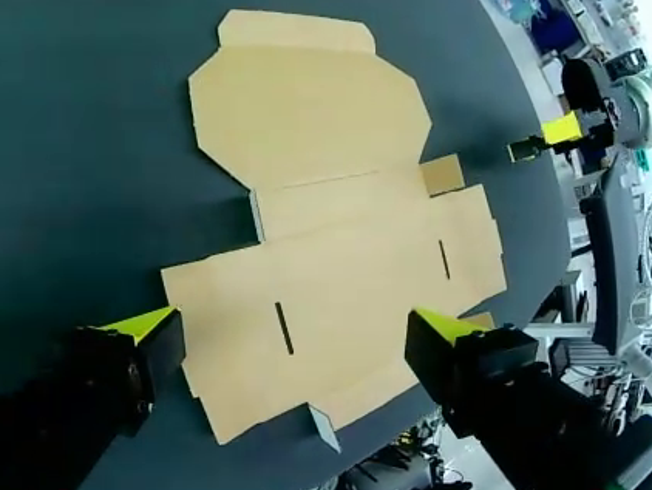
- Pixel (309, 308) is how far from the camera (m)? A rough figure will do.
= 0.26
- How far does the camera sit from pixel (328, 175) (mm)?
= 278
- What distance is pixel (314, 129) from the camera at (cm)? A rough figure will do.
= 28
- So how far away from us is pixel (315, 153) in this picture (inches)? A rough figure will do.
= 11
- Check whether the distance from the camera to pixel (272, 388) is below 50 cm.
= yep
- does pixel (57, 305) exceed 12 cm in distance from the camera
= yep
